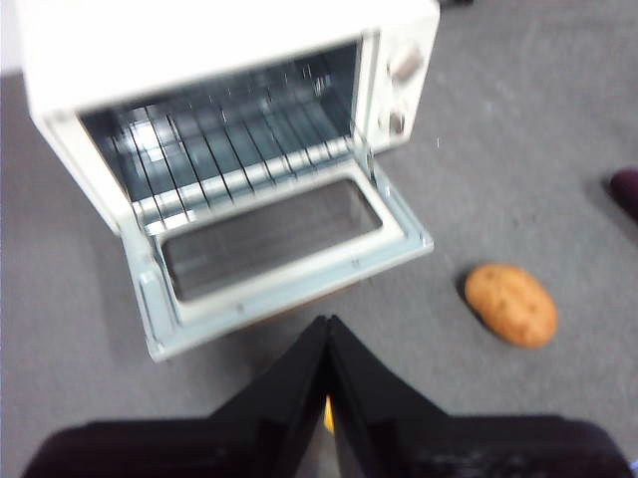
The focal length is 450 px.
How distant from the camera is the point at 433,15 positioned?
42.2 cm

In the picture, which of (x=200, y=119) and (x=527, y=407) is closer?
(x=527, y=407)

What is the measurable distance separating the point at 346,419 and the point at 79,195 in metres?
0.558

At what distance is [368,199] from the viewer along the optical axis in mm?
501

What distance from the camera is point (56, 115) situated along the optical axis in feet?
1.121

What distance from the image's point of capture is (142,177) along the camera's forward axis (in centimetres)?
50.7

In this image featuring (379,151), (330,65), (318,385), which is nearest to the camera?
(318,385)

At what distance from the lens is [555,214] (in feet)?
1.786

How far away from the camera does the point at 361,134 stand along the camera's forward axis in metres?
0.527

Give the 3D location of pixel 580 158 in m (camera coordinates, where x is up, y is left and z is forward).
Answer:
(0.105, -0.330, 0.591)

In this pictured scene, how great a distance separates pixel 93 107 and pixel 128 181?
0.498 feet

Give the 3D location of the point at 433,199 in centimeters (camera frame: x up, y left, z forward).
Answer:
(4.9, -13.0, 55.4)

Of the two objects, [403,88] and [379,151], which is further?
[379,151]

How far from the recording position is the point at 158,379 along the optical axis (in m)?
0.439

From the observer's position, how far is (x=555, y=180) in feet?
1.874

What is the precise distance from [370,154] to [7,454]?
46.7 centimetres

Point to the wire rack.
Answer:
(234, 139)

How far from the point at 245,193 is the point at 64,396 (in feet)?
0.876
